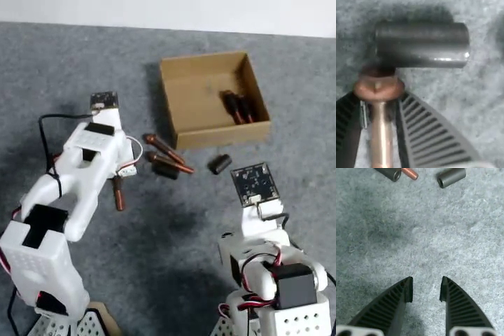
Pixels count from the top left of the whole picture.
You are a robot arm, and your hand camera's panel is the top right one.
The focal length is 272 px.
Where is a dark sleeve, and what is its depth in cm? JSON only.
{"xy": [423, 44], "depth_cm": 9.8}
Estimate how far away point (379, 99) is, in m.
0.107
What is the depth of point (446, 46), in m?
0.098
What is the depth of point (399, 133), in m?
0.104
